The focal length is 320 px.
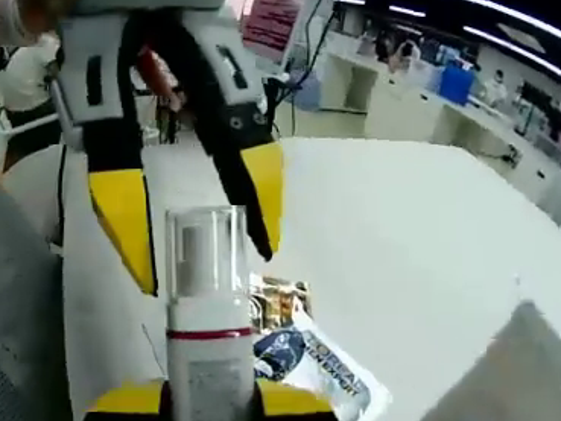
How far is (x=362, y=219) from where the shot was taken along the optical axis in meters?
0.444

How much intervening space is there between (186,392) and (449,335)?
0.305 metres

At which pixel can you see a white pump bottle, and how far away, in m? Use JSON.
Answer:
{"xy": [207, 394], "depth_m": 0.090}

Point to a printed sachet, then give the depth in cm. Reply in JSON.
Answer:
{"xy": [318, 364], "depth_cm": 23.8}

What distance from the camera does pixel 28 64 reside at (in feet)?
3.120

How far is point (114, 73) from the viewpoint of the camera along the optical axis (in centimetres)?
10.8

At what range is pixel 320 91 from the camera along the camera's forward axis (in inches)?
136.19

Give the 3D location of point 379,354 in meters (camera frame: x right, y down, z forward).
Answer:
(0.094, 0.126, 0.259)

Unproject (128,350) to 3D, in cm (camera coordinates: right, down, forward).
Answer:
(-11.5, 10.9, 21.1)

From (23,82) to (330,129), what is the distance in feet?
8.832

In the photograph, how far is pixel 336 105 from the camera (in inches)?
146.39

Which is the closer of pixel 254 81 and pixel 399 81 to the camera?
pixel 254 81

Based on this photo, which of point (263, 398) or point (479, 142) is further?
point (479, 142)

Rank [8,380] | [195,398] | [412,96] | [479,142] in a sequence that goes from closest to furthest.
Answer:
1. [195,398]
2. [8,380]
3. [412,96]
4. [479,142]

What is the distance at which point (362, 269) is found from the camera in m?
0.353

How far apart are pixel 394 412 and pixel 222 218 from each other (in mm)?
222

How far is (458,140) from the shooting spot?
265.4cm

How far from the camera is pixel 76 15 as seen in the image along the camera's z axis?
0.103 metres
